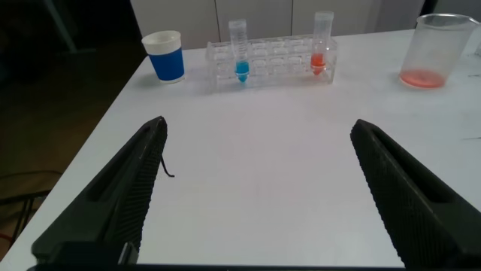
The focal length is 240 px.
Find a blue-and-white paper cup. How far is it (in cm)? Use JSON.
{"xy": [162, 44], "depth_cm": 46.5}
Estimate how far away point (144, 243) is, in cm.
25.7
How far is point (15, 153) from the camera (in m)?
1.607
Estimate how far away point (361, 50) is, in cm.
56.8
